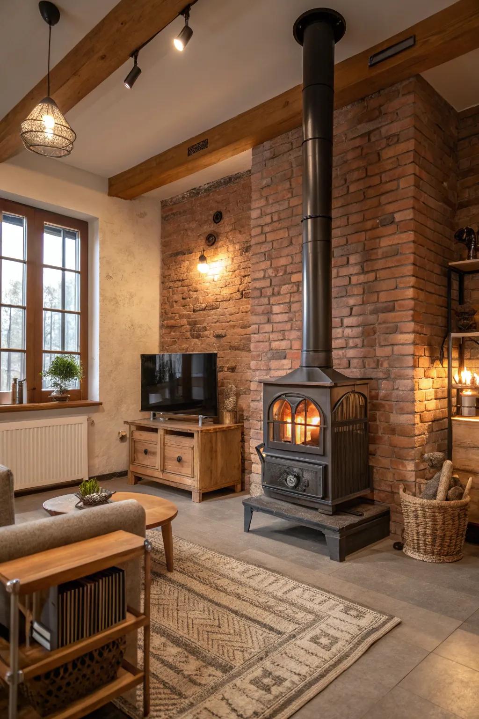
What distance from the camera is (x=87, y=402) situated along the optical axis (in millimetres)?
4777

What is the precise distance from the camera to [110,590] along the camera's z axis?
4.70 ft

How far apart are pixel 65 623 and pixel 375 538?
222 centimetres

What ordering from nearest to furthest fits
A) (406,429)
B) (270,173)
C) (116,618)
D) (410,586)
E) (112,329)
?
(116,618), (410,586), (406,429), (270,173), (112,329)

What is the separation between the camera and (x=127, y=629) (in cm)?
144

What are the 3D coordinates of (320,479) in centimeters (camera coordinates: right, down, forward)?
(48, 72, 290)

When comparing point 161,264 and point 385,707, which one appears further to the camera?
point 161,264

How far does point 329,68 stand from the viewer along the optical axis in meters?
2.92

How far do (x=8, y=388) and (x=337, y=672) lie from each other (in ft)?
12.3

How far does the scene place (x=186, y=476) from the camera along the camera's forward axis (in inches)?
167

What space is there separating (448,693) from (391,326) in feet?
6.77

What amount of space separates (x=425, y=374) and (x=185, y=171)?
2.84 m

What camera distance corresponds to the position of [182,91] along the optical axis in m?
3.50

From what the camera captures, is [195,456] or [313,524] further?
[195,456]

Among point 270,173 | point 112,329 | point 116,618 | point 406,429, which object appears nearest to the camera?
point 116,618

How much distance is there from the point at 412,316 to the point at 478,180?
1.24 m

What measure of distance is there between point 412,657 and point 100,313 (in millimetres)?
4076

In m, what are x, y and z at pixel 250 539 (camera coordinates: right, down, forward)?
(0.07, 1.17, 3.16)

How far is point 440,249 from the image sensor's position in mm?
3387

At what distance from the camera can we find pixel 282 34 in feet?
9.62

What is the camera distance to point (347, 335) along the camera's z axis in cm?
342

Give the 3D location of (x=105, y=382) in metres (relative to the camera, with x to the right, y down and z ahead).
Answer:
(-1.38, 0.23, 5.00)

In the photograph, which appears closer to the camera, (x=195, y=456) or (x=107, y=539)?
(x=107, y=539)
